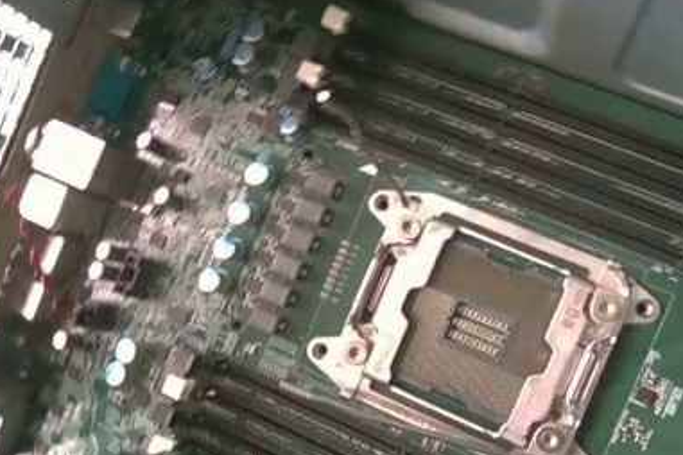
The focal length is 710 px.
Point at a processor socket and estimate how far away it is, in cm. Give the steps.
Location: (483, 326)
Edge pixels: (363, 286), (598, 377)
Size in pixels = √((598 − 363)² + (377 − 286)²) = 252 px
Actual size ≈ 8.3 cm
Depth = focal length × actual size / size in pixels = 710 × 8.3 / 252 = 23.4 cm
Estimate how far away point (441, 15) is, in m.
0.245
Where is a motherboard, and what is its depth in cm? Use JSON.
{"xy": [400, 248], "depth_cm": 24.3}
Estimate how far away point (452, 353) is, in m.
0.238
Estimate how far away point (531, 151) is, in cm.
23.9
